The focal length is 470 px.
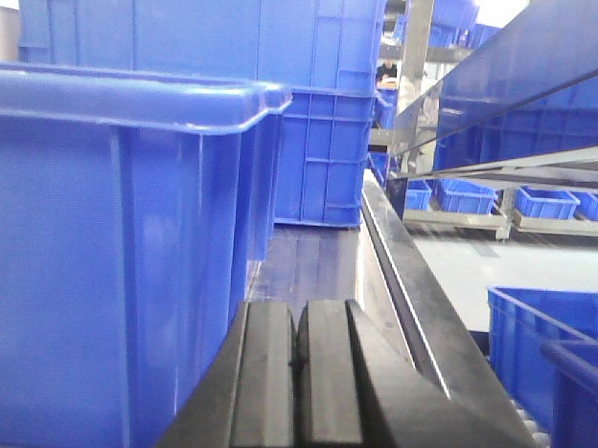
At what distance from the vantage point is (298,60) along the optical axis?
541mm

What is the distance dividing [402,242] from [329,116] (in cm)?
17.1

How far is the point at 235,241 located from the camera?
29.0cm

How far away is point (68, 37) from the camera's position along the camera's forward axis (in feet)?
1.789

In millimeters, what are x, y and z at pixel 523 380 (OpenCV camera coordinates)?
(382, 266, 826)

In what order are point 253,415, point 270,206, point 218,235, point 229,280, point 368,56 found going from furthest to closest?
1. point 368,56
2. point 270,206
3. point 229,280
4. point 218,235
5. point 253,415

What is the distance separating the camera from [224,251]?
0.216 m

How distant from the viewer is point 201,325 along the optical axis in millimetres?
212

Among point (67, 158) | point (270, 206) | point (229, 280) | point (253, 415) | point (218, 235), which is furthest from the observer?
point (270, 206)

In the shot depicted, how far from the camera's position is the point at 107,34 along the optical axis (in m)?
0.544

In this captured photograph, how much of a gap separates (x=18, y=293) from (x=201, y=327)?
74mm

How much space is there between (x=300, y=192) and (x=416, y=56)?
0.382 meters

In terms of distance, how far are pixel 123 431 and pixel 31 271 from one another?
7.8 centimetres

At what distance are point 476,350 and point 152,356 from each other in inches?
8.16

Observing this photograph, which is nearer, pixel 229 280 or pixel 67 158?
pixel 67 158

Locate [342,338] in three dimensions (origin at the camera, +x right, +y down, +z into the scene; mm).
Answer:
(9, 23, 97)

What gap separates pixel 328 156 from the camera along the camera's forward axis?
22.39 inches

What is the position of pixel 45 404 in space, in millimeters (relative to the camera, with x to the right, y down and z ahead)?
(-111, 79, 212)

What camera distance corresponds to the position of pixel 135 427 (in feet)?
0.697

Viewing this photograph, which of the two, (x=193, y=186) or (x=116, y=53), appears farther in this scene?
(x=116, y=53)

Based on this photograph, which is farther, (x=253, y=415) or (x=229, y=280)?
(x=229, y=280)

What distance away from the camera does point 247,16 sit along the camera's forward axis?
1.747 feet

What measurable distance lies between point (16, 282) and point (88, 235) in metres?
0.039
